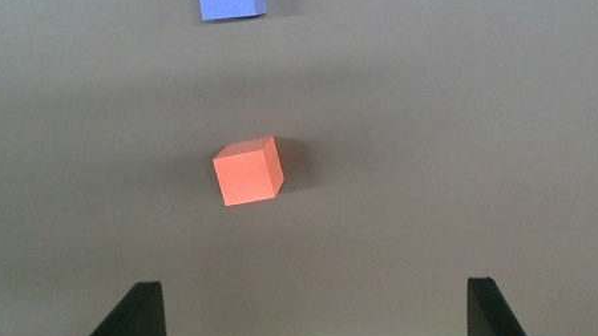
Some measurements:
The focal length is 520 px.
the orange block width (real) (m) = 0.075
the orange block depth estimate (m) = 0.600
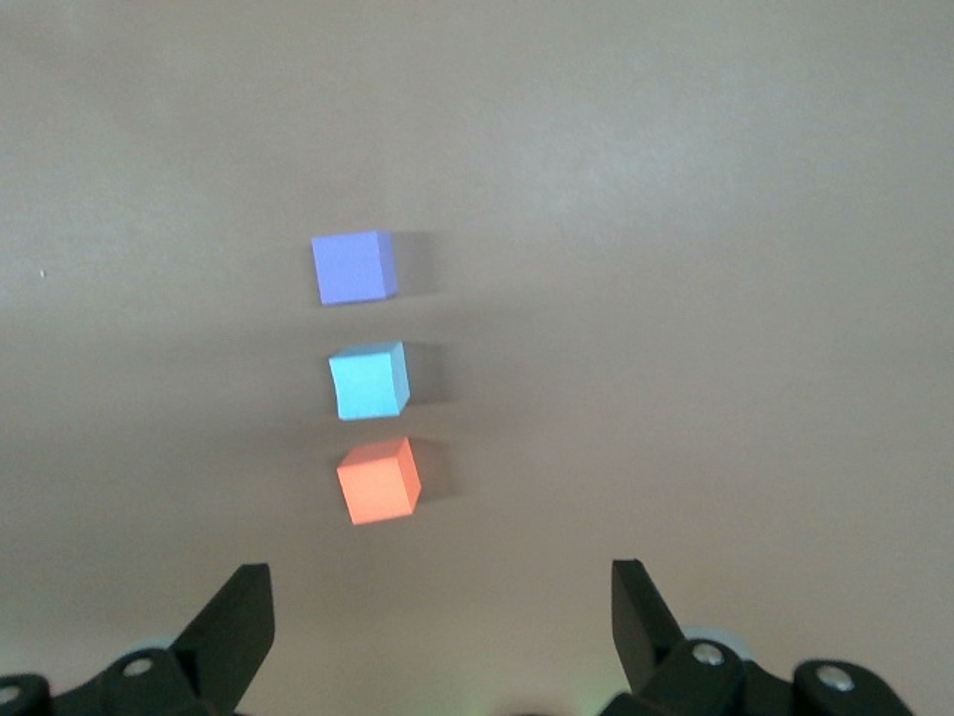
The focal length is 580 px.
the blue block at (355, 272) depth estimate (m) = 0.518
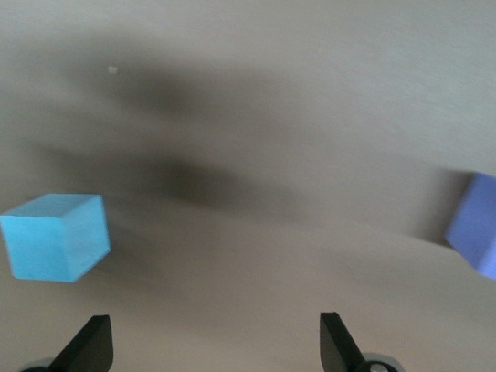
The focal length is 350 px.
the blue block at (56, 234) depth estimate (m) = 0.270
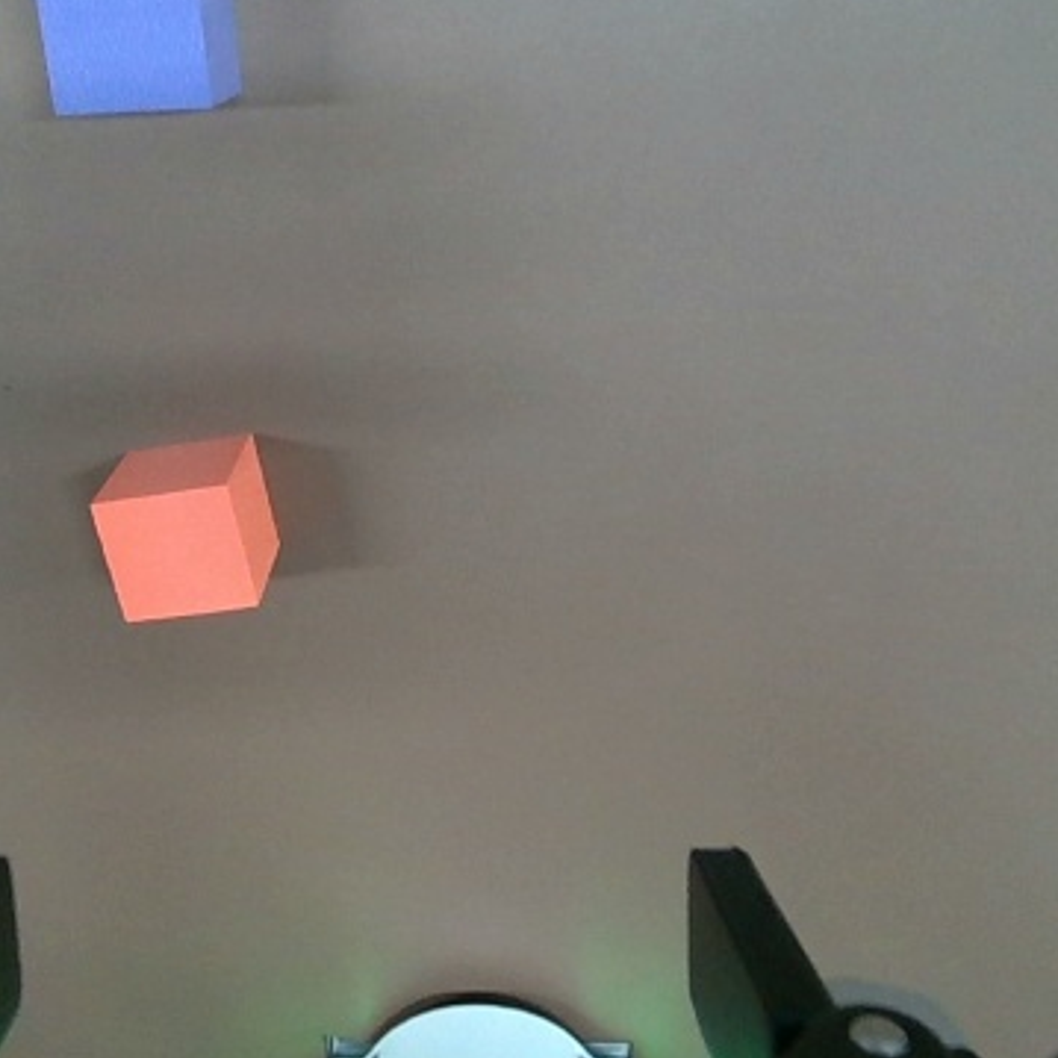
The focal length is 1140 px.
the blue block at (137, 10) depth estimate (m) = 0.407
